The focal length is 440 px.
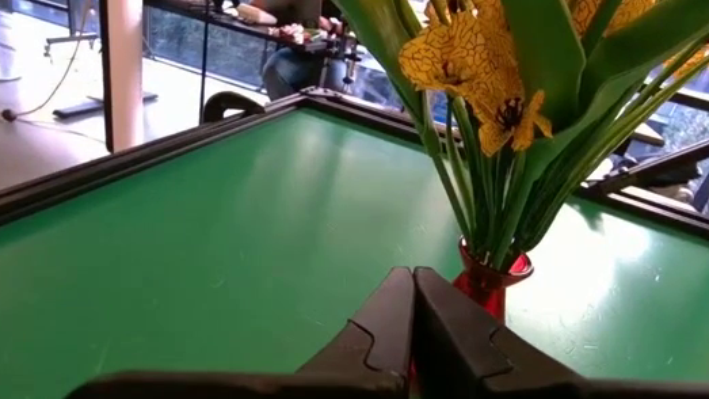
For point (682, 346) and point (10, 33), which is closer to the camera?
point (682, 346)

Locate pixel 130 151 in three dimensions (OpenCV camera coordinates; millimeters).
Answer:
(-227, -49, 449)

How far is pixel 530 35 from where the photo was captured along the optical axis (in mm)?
118

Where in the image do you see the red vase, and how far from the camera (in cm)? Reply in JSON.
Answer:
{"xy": [488, 281], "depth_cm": 19.3}

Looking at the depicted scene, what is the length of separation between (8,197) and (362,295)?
289 mm

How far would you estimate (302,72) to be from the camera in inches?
98.37

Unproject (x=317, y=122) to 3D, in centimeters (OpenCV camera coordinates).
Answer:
(-5.9, -12.4, 71.7)

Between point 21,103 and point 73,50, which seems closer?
point 21,103

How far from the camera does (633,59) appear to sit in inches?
4.62

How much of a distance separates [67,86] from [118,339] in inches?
129.20

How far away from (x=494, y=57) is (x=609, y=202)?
0.660 metres

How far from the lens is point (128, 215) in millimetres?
376

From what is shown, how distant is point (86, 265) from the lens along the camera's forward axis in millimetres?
312

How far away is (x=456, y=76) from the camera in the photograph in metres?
0.132

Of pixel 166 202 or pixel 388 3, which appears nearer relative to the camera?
pixel 388 3

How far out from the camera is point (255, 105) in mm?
642

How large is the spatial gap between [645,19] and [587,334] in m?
0.334

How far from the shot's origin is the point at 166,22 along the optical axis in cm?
342.6
